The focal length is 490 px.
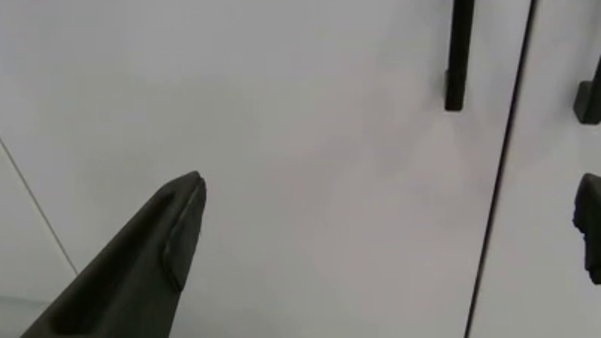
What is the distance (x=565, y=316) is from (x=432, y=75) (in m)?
0.238

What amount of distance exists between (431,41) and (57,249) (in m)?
0.431

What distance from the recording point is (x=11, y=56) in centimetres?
37.8

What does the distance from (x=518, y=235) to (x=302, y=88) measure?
187mm

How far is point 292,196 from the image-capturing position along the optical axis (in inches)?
15.14

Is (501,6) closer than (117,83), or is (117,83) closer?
(501,6)

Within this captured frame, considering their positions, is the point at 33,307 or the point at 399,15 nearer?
the point at 399,15

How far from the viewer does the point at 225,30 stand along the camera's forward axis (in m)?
0.322

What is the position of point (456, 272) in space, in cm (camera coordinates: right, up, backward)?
(12.5, -8.3, -37.7)

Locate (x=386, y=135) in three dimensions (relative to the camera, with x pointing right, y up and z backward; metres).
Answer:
(0.059, 0.023, -0.329)

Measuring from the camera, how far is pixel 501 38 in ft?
0.876

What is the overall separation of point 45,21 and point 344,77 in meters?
0.203

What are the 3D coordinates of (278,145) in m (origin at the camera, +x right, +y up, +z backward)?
(-0.015, 0.016, -0.362)

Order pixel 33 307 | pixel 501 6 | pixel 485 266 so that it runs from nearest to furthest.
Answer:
pixel 501 6 < pixel 485 266 < pixel 33 307

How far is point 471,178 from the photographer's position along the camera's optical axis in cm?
32.5

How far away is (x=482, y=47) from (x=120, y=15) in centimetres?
22.7

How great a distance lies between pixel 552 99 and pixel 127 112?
0.970ft

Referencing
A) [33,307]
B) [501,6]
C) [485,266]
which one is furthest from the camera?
[33,307]

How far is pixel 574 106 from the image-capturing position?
275mm

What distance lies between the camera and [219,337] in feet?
1.704

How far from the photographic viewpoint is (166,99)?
1.203 ft

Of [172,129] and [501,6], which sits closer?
[501,6]

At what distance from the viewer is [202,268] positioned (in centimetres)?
46.1
